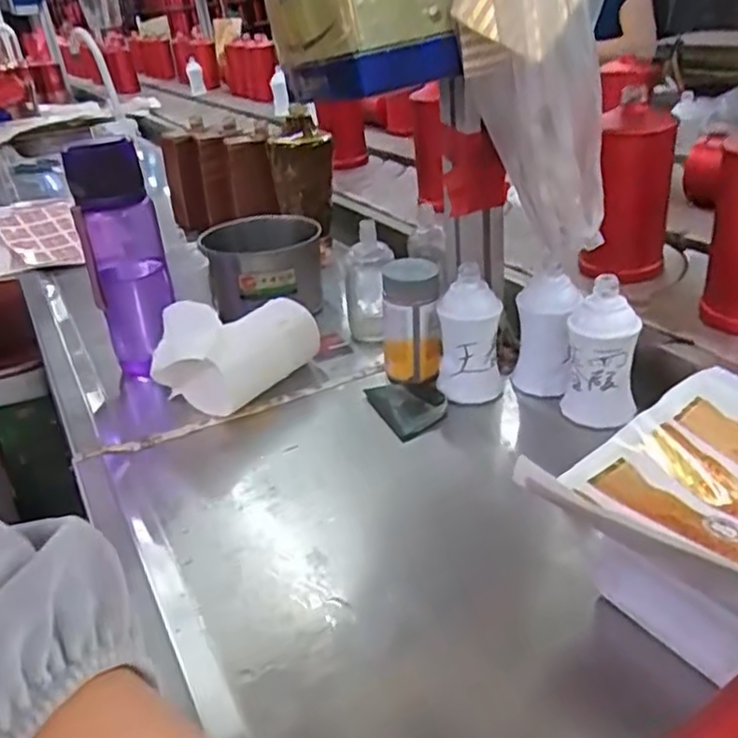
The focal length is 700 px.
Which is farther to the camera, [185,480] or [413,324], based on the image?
[413,324]

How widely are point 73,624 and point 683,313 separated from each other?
0.621 m

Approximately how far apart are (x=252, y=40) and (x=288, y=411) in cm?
204.0

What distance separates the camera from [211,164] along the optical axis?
3.541 feet

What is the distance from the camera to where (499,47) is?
1.657ft

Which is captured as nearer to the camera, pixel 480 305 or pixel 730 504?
pixel 730 504

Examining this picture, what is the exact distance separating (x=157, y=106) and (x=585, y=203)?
1862 mm

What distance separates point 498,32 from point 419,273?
0.196 meters

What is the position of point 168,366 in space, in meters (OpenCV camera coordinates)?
(-0.170, -0.002, 0.591)

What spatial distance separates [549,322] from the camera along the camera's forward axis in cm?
60.2

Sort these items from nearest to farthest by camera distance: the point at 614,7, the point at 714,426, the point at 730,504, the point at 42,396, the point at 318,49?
the point at 730,504, the point at 714,426, the point at 318,49, the point at 614,7, the point at 42,396

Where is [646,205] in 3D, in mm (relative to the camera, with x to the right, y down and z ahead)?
(289, -170, 724)

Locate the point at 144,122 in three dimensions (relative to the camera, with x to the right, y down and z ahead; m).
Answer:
(-0.670, -0.734, 2.075)

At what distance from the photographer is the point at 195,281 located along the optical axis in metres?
0.748

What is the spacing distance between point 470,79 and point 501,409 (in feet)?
0.902

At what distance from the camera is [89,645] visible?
22.9cm

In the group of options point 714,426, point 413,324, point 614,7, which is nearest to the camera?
point 714,426

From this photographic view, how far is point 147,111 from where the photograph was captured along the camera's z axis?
2.042 metres

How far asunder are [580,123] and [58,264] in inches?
32.01

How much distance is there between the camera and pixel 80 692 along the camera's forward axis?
21.7cm

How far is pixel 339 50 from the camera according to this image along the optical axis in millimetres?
494

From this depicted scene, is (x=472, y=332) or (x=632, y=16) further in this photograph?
(x=632, y=16)

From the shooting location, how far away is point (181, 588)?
1.462ft
